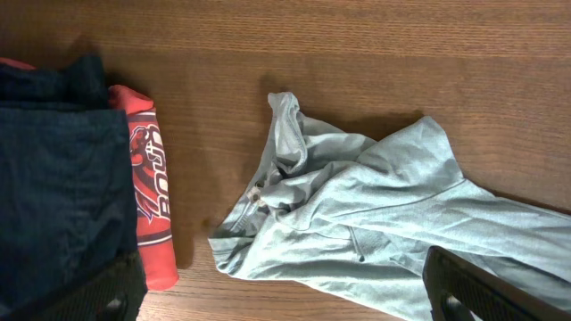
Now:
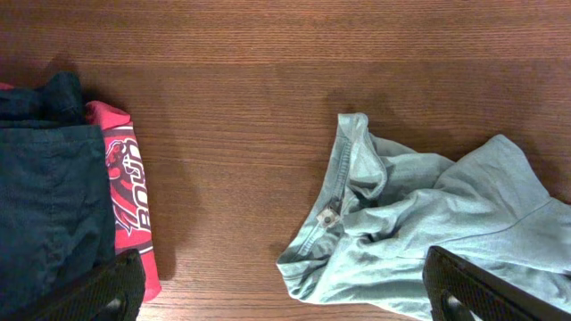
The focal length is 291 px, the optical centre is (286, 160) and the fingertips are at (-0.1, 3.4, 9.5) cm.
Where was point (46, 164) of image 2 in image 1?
[71, 148]
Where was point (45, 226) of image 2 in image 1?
[69, 211]
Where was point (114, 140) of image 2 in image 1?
[138, 126]
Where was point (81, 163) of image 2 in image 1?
[105, 148]
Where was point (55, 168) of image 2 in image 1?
[80, 153]
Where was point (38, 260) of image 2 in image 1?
[61, 245]
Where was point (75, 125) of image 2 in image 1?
[99, 109]
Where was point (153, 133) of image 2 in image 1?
[176, 120]
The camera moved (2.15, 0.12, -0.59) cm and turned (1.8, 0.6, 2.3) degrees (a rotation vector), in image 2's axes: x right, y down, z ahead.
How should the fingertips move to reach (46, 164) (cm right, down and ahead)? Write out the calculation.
In image 1: (71, 148)
Lens distortion: small
Corrected for the turn = (71, 148) rotated by (-1.8, -0.6, -2.3) degrees = (66, 166)
Parallax in x = 66 - 46 = 20 px
Pixels from centre = 66 - 286 = -220 px
Depth = (focal length * move right - pixels from centre * move ahead) / parallax = (291 * 2.15 - (-220) * (-0.59)) / 20 = (625.65 - 129.8) / 20 = 495.85 / 20 = 24.8 cm
Right of the camera ≈ -20.7 cm
Down from the camera ≈ 0.3 cm
Offset = (right, down, depth) - fingertips = (-20.7, 0.3, 24.8) - (-0.1, 3.4, 9.5) = (-20.6, -3.1, 15.3) cm
If I closed now, would that point be between the fingertips? no
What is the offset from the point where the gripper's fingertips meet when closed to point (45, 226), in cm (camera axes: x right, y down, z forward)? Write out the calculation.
In image 1: (69, 211)
Lens distortion: small
Corrected for the turn = (69, 211) rotated by (-1.8, -0.6, -2.3) degrees = (65, 230)
Parallax in x = 65 - 45 = 20 px
Pixels from centre = 65 - 286 = -221 px
Depth = (focal length * move right - pixels from centre * move ahead) / parallax = (291 * 2.15 - (-221) * (-0.59)) / 20 = (625.65 - 130.39) / 20 = 495.26 / 20 = 24.8 cm
Right of the camera ≈ -20.8 cm
Down from the camera ≈ 5.7 cm
Offset = (right, down, depth) - fingertips = (-20.8, 5.7, 24.8) - (-0.1, 3.4, 9.5) = (-20.7, 2.3, 15.3) cm
If I closed now, would that point be between the fingertips? no
